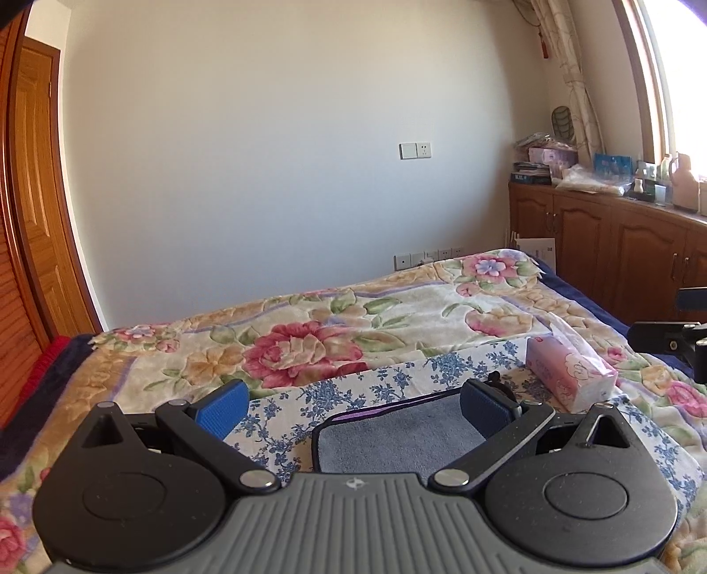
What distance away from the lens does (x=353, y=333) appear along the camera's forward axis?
772 mm

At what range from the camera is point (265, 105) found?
1.348m

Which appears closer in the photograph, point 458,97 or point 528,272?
point 528,272

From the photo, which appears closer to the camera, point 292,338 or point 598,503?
point 598,503

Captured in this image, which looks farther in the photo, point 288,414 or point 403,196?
point 403,196

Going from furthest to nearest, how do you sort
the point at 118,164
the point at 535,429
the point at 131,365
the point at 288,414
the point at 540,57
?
1. the point at 540,57
2. the point at 118,164
3. the point at 131,365
4. the point at 288,414
5. the point at 535,429

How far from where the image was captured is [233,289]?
166.9 cm

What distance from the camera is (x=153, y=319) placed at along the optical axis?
1626mm

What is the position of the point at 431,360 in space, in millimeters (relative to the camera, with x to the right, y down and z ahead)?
(132, 98, 582)

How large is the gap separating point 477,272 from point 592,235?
29.61 inches

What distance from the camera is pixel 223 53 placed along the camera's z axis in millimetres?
1179

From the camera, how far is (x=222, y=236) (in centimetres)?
155.4

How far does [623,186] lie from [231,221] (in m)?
1.872

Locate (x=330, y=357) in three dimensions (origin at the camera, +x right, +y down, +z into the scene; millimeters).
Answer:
(-58, 108, 687)

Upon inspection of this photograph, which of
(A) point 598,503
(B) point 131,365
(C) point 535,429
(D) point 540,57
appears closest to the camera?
(A) point 598,503

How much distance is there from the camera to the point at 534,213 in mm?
1573

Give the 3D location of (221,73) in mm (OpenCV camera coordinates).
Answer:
(-679, -1159, 1224)

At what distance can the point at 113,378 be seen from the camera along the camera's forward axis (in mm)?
597

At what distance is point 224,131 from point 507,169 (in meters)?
1.579

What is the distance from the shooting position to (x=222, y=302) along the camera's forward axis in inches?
66.29

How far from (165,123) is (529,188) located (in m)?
1.954

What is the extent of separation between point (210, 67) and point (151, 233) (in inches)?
36.24

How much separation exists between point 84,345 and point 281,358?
1.984 feet
